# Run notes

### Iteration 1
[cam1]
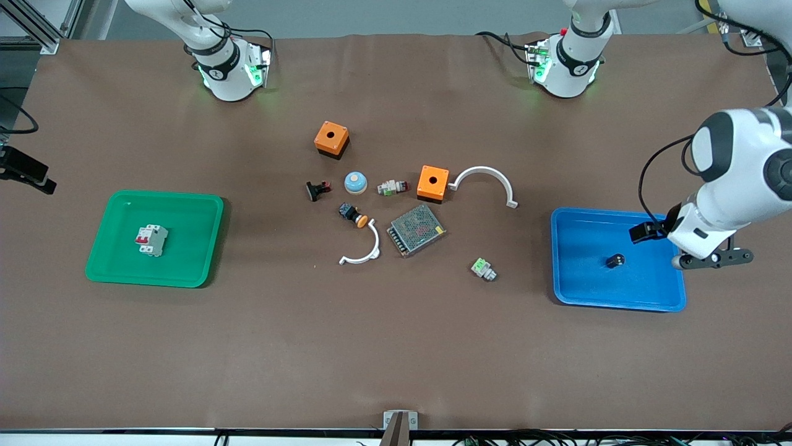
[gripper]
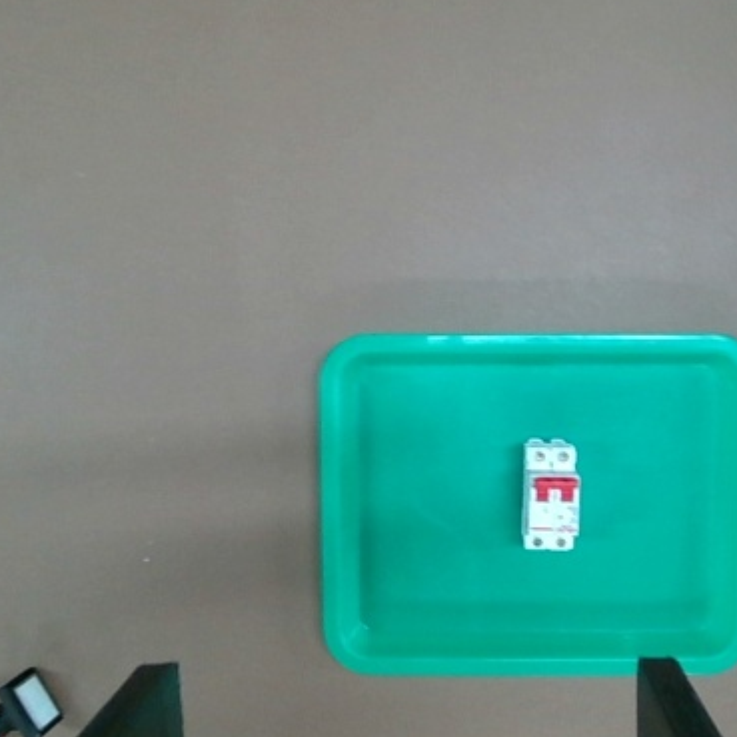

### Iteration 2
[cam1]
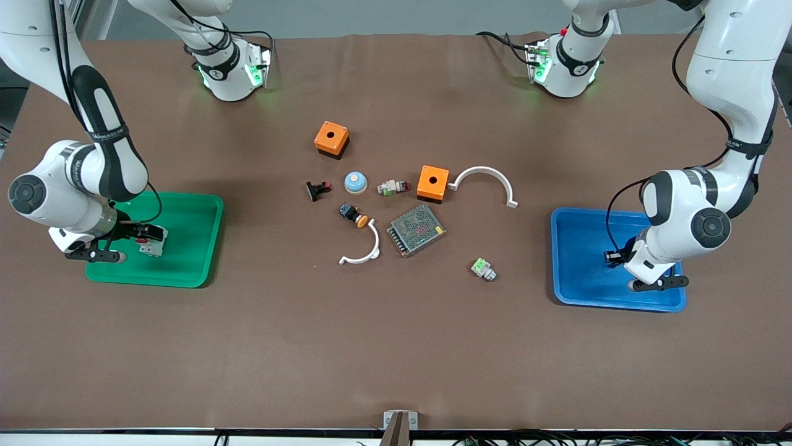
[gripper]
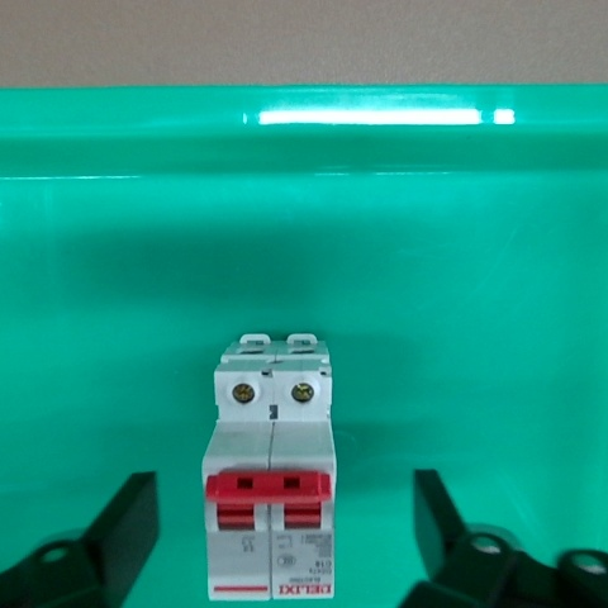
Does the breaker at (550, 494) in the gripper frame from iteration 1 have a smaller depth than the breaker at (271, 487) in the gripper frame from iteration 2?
no
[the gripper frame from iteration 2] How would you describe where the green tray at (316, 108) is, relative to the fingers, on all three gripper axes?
10 millimetres to the right, 119 millimetres up, 9 millimetres back
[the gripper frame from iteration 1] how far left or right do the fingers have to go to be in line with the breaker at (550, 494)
78 millimetres to the right
